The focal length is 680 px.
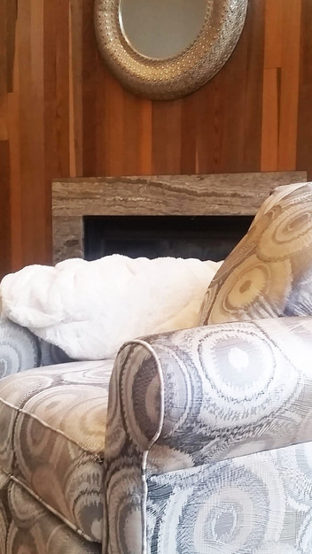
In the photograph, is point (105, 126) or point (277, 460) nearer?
point (277, 460)

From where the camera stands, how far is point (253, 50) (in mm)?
2585

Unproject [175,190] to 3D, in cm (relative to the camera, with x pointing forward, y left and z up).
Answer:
(279, -8, 35)

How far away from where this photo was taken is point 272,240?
3.62ft

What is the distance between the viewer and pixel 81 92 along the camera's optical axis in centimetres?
305

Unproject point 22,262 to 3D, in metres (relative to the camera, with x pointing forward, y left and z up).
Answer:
(3.32, 0.64, 0.07)

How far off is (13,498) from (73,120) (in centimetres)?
222

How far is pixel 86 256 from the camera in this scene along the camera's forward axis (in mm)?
3097

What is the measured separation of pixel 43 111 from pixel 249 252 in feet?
7.31

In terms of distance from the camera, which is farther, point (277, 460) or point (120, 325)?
point (120, 325)

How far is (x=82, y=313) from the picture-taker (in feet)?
4.40

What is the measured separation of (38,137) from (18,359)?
2008 millimetres

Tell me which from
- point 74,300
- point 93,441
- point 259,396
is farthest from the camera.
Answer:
point 74,300

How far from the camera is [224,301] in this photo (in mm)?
1129

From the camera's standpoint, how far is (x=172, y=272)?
147 cm

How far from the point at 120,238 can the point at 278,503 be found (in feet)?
7.55

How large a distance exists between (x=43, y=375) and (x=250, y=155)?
163cm

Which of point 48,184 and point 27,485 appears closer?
point 27,485

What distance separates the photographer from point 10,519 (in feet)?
3.79

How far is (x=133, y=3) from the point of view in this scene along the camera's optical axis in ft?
9.32

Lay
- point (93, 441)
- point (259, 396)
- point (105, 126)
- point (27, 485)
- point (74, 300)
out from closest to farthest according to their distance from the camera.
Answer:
point (259, 396)
point (93, 441)
point (27, 485)
point (74, 300)
point (105, 126)

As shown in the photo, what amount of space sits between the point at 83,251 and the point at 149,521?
236cm

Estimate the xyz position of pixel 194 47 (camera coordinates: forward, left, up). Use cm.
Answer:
(267, -15, 89)
